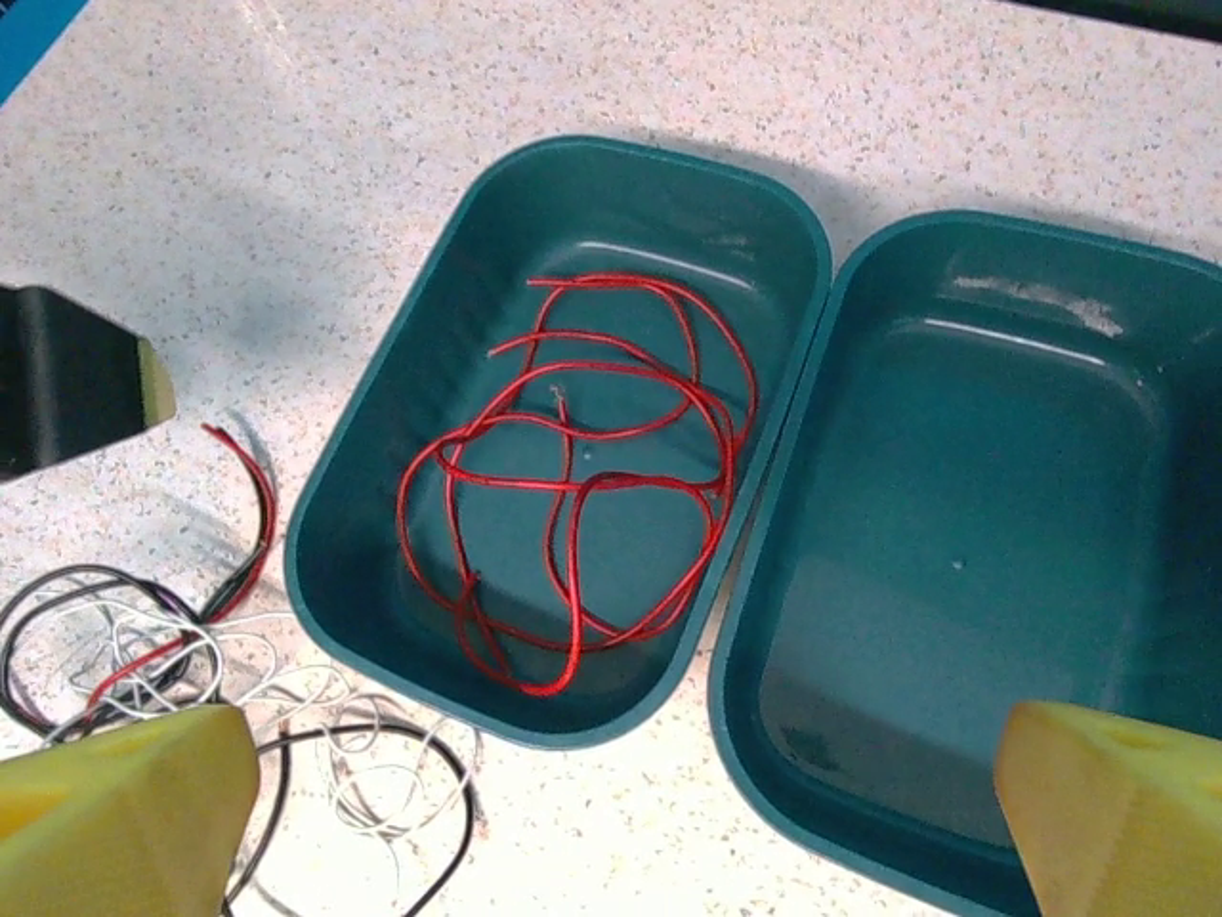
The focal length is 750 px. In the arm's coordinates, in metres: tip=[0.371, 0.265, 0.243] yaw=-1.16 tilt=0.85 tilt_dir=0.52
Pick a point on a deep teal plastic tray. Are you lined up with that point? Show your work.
Deep teal plastic tray: pixel (575, 205)
Going straight down, the gripper lands at: (693, 759)
Error right in the picture ≈ -0.044 m
Error up in the picture ≈ 0.248 m
Picture right, in the arm's axes = (cos(yaw), sin(yaw)) = (cos(-1.16), sin(-1.16)) = (0.399, -0.917)
Picture up, in the arm's axes = (-sin(yaw), cos(yaw)) = (0.917, 0.399)
Move = error right × picture right + error up × picture up = -0.044 × (0.399, -0.917) + 0.248 × (0.917, 0.399) = (0.210, 0.139) m
Target = tip + move = (0.371, 0.265) + (0.210, 0.139) = (0.581, 0.404) m
Distance to move = √(0.210² + 0.139²) = 0.252 m
Lined up (within 0.02 m)? 0.252 ≥ 0.02, so no
